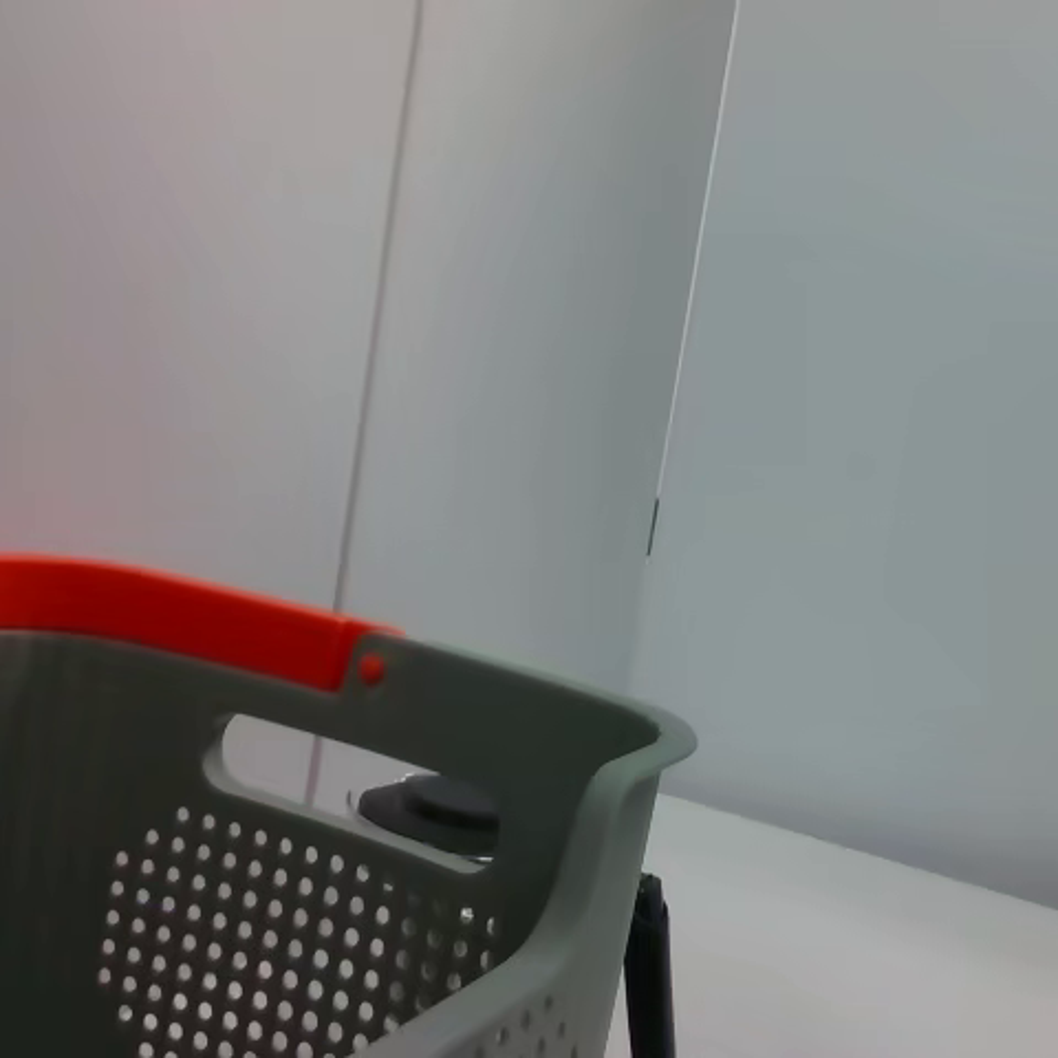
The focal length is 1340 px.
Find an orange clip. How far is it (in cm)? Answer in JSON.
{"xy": [179, 616], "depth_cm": 44.1}
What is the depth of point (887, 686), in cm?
92.7
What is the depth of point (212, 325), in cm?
51.6
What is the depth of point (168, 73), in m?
0.477
